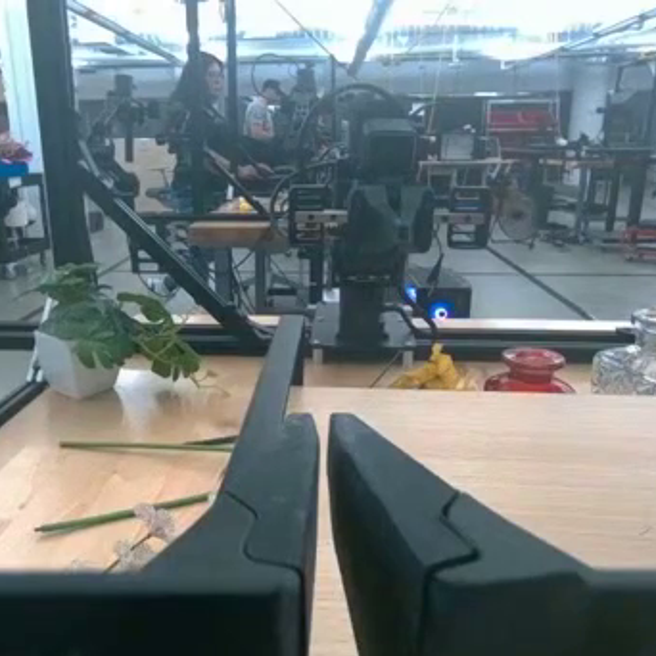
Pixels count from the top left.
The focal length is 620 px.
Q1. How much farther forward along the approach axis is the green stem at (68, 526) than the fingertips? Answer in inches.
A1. 10.2 in

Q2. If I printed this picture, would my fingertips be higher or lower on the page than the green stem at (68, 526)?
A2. Higher

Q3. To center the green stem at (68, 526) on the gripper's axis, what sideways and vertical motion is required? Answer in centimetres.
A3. Left 14.9 cm, then down 21.5 cm

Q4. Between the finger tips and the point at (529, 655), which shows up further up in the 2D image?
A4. The finger tips

